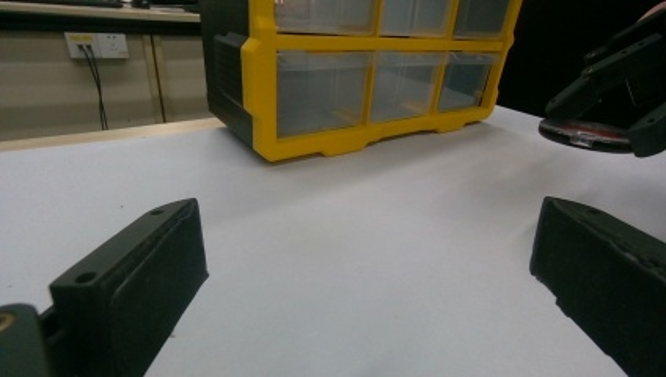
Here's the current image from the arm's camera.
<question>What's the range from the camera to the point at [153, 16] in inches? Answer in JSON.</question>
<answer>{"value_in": 44}</answer>
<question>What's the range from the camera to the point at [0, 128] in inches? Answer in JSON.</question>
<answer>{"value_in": 42}</answer>
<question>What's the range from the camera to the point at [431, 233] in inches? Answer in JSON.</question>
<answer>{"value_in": 10}</answer>
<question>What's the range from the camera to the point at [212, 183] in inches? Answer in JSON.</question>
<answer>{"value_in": 12}</answer>
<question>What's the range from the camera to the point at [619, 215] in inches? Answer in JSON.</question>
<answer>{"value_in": 12}</answer>
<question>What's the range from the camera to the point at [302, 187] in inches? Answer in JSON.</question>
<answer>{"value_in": 12}</answer>
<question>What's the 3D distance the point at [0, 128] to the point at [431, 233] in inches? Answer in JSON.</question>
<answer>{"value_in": 55}</answer>
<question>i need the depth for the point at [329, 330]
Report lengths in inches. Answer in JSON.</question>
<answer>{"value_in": 7}</answer>
